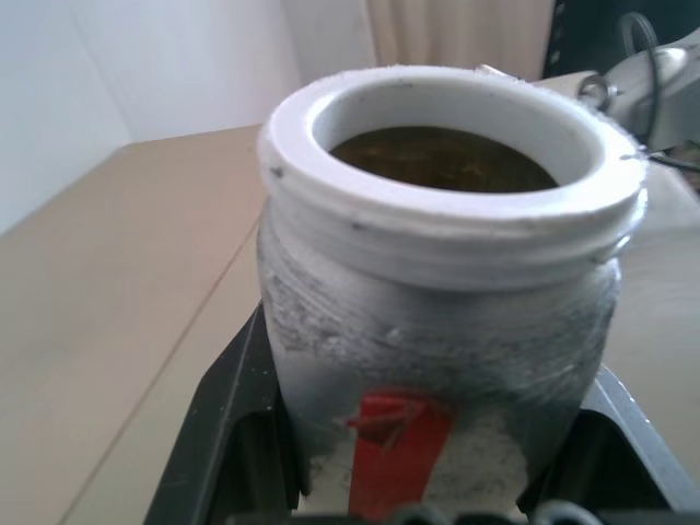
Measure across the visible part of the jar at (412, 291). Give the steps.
Physical span ≈ 4.7 cm
Opposite edges: (262, 290), (616, 294)
Span in the image = √((616 − 262)² + (294 − 290)²) = 354 px
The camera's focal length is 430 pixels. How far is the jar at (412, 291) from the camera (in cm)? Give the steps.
Depth = focal length × physical span ÷ span in the image = 430 × 4.7 ÷ 354 = 5.7 cm
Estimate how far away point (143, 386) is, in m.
0.306
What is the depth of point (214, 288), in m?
0.386
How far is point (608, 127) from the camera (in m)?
0.056
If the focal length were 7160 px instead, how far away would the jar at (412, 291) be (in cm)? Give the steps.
Depth = focal length × physical span ÷ span in the image = 7160 × 4.7 ÷ 354 = 95.1 cm
